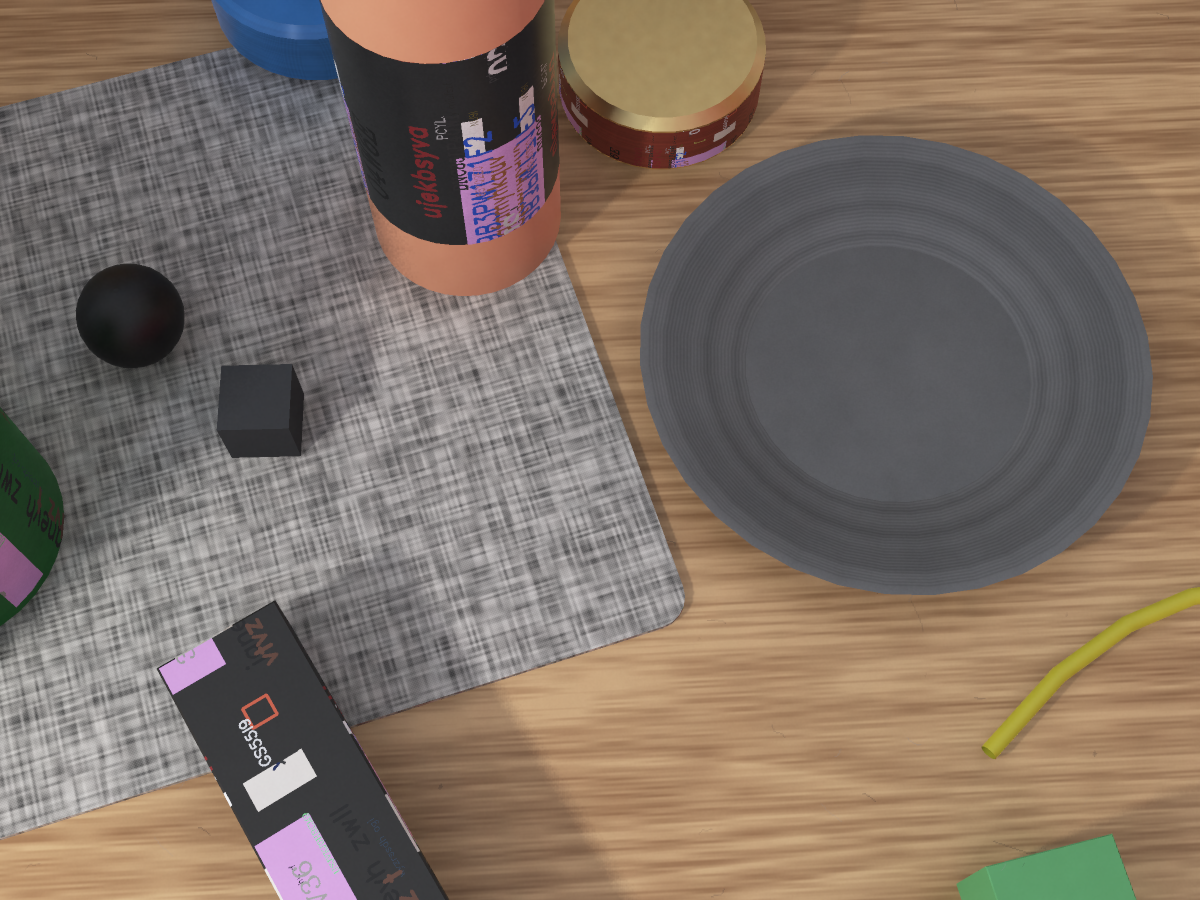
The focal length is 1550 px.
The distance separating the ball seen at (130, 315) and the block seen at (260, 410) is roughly 2.4 inches.
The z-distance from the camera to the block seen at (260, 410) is 22.4 inches.
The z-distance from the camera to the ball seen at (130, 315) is 22.5 inches.
